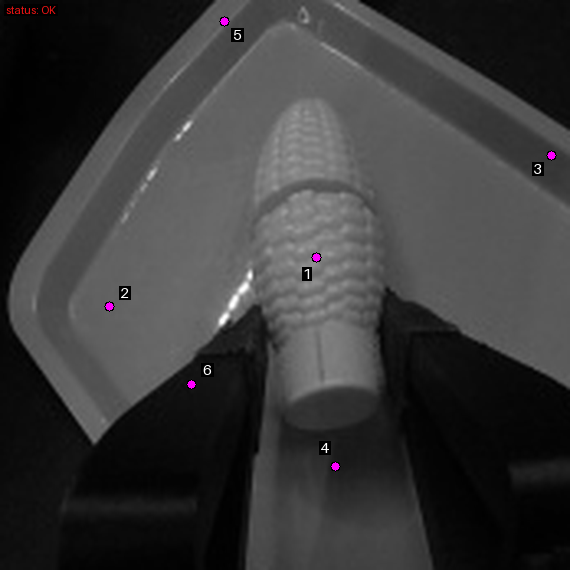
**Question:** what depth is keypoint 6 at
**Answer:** 10.0 centimetres

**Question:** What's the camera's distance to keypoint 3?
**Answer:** 15.5 centimetres

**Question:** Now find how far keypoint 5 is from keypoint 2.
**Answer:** 9.0 centimetres

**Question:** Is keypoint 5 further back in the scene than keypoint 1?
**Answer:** Yes

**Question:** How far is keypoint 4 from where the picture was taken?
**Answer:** 14.4 centimetres

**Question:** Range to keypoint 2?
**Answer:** 17.2 centimetres

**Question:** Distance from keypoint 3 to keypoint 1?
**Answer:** 8.2 centimetres

